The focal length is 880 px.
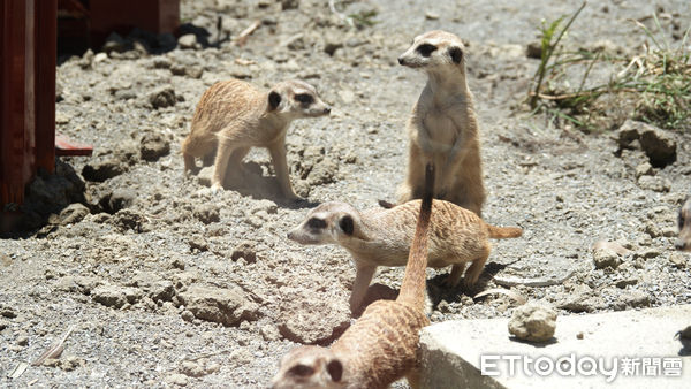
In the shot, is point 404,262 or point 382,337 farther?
point 404,262

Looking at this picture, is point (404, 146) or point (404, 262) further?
point (404, 146)

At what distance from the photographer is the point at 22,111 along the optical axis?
4.30 m

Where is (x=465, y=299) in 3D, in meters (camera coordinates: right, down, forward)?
(0.52, 0.45, 3.80)

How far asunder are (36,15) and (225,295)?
6.51ft

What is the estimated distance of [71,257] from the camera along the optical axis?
383 cm

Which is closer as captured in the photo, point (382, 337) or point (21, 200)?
point (382, 337)

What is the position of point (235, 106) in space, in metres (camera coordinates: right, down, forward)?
(-0.64, -0.51, 5.12)

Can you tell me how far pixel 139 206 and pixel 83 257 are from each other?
742 mm

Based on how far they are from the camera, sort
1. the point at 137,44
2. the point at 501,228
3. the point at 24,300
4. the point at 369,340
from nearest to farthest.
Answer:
the point at 369,340
the point at 24,300
the point at 501,228
the point at 137,44

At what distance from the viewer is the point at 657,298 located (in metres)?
3.55

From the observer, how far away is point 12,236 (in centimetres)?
418

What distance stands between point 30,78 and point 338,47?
3170 millimetres

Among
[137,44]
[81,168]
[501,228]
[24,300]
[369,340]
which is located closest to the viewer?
[369,340]

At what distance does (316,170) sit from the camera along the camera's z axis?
5066 millimetres

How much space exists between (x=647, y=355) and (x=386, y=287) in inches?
55.0

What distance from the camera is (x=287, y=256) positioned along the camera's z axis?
13.0 ft

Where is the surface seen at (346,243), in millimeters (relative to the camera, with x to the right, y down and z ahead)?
(2, 200, 3598)

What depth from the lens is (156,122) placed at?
5727 mm

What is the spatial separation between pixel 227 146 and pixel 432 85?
1211 mm

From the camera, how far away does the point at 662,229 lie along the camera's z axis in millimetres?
4219

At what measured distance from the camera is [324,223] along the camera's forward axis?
3547mm

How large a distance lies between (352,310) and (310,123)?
2461 mm
